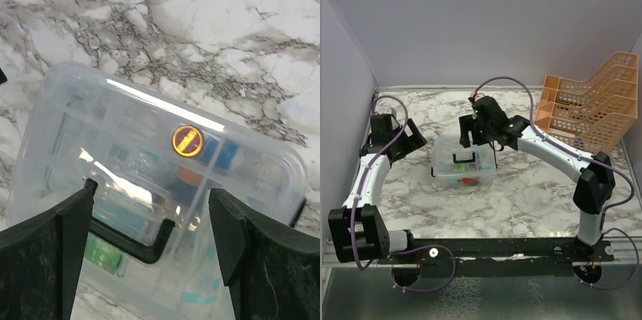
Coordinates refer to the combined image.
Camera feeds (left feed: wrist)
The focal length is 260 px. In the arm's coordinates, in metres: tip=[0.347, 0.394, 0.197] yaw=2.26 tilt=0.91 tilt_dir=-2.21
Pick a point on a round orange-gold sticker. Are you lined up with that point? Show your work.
Round orange-gold sticker: at (187, 141)
Spot straight below the gripper: (170, 185)
Offset right in the image ≈ 0.012 m
Offset up in the image ≈ 0.032 m
Image right, in the arm's axes = (cos(yaw), sin(yaw)) = (cos(2.26), sin(2.26)) = (-0.636, 0.772)
Image up, in the arm's axes = (-sin(yaw), cos(yaw)) = (-0.772, -0.636)
Move = offset right × image right + offset up × image up = 0.012 × (-0.636, 0.772) + 0.032 × (-0.772, -0.636) = (-0.032, -0.011) m
New position = tip + move = (0.347, 0.394) + (-0.032, -0.011) = (0.315, 0.383) m
Length of the move = √((-0.032)² + (-0.011)²) = 0.034 m
Lined up (within 0.02 m)? 0.034 ≥ 0.02, so no
